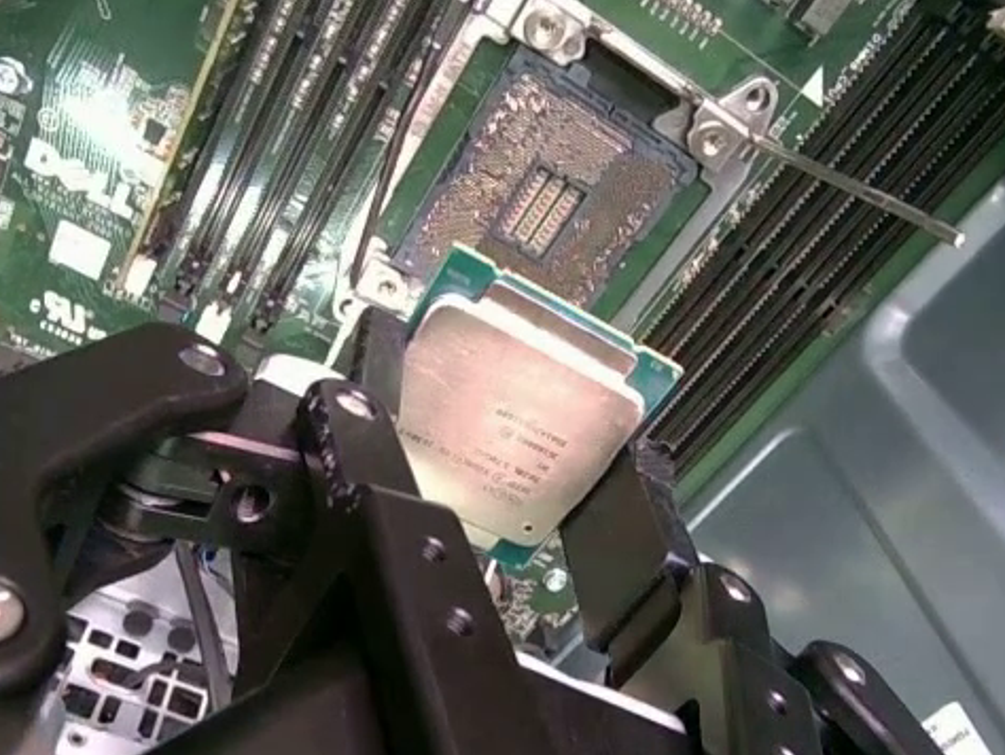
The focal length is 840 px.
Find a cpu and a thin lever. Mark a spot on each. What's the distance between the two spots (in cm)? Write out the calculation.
Cpu: pixel (522, 435), depth ~ 14.8 cm
Thin lever: pixel (851, 187), depth ~ 15.6 cm
Gap in the image plane ~ 7.8 cm
Depth gap = 15.6 - 14.8 = 0.8 cm
Distance = sqrt(gap in the image plane**2 + depth gap**2) = sqrt(7.8**2 + 0.8**2) = 7.8 cm
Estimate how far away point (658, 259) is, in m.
0.212
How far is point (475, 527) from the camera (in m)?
0.160
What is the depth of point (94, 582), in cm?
9.7
